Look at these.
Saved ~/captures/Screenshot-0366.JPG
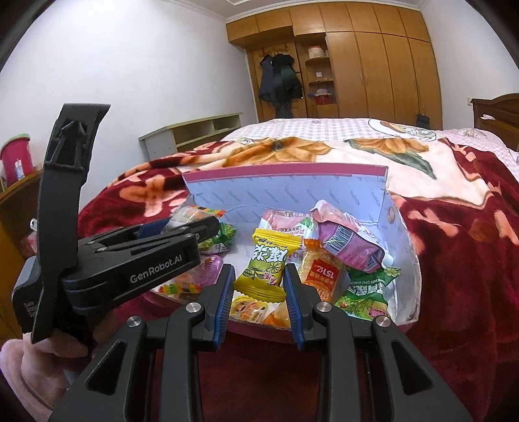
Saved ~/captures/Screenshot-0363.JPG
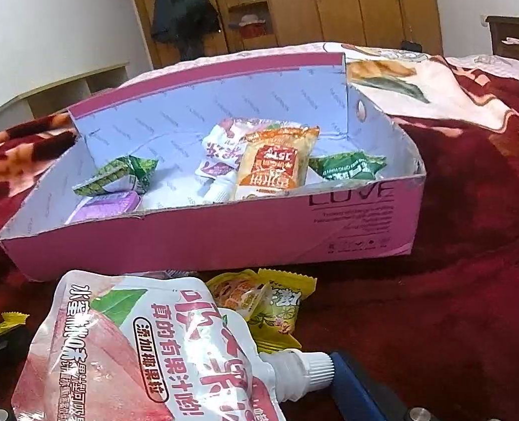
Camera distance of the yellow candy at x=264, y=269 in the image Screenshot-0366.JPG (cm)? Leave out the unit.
10.9

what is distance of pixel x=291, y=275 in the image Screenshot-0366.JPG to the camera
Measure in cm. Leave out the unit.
10.1

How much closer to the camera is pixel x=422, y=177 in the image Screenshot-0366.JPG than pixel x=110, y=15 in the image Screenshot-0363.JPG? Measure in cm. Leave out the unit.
193.7

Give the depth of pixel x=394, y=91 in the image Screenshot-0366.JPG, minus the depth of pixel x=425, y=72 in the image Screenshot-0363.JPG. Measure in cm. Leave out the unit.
114.3

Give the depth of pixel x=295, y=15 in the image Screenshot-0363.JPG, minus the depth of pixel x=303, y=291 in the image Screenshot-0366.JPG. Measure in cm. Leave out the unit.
225.6

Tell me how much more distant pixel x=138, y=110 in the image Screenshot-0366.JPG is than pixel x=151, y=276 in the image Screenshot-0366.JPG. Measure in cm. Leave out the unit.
118.2

